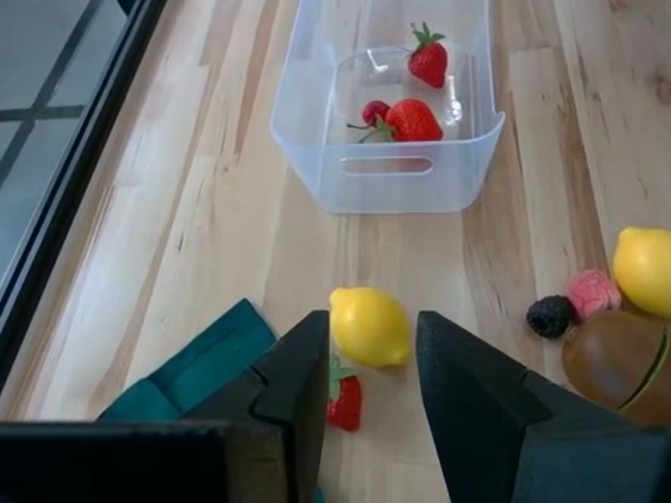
In this image, the depth of the spot at [292, 95] is roughly 322 mm.
Checking the lemon at [368, 326] against the spot at [188, 197], the one with less depth is the lemon at [368, 326].
As the crow flies, the lemon at [368, 326] to the spot at [666, 320] is 172 mm.
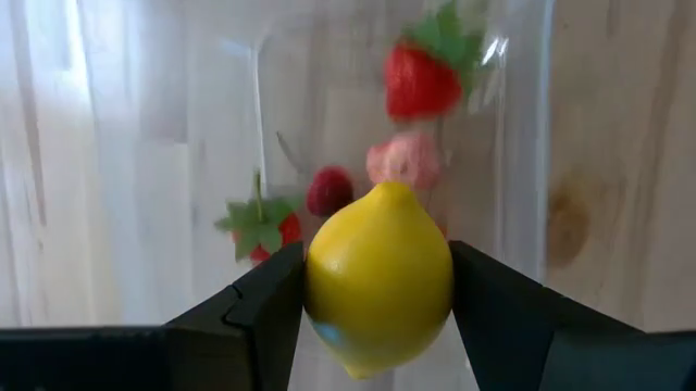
In this image, the depth of the yellow lemon at [378, 276] is roughly 85 mm.
Checking the spot at [600, 201] against the spot at [241, 37], the one with less depth is the spot at [600, 201].
As the crow flies, the yellow lemon at [378, 276] to the spot at [223, 126] is 145 mm.
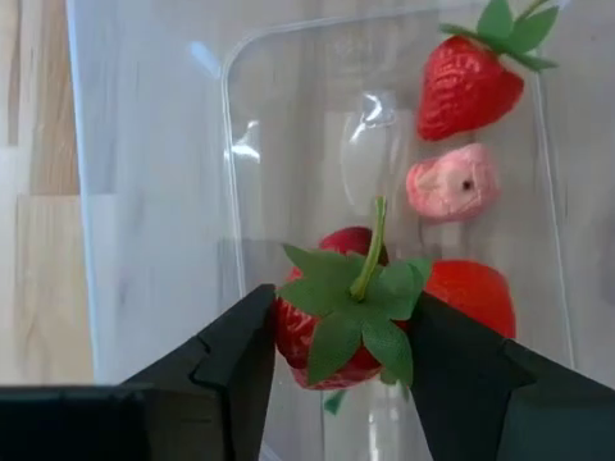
In this image, the depth of the strawberry at [336, 336] is roughly 93 mm.
As the crow flies, the spot at [420, 31] to the strawberry at [336, 336] is 125 mm.
